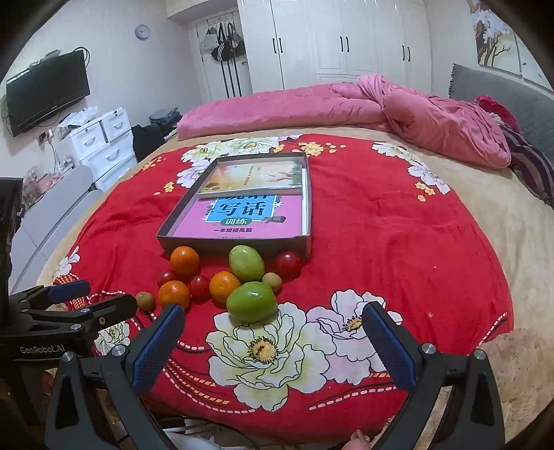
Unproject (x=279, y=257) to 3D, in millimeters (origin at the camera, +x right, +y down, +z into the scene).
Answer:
(6, 18, 257)

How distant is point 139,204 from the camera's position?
42.1 centimetres

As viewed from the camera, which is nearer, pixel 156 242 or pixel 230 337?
pixel 230 337

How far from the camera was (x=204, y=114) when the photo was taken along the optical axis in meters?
0.807

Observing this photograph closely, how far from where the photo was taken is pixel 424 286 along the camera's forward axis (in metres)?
0.204

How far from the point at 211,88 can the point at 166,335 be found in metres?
3.763

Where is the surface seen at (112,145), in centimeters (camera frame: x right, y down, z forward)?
(-118.3, -70.5, 109.3)

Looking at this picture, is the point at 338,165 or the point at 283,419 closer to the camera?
the point at 283,419

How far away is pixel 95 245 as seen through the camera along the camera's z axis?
1.068 ft

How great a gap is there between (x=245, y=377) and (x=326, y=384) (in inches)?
3.12

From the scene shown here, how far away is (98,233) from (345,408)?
0.533 metres

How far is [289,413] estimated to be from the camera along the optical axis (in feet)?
0.497

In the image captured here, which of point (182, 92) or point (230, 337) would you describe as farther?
point (182, 92)

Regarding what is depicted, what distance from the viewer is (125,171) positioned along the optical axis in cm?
125.5

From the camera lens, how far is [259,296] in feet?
0.688

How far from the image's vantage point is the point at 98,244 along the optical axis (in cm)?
32.8

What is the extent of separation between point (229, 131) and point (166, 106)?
2.112 m

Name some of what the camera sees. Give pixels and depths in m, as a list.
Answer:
- big green fruit (252, 301): 0.207 m
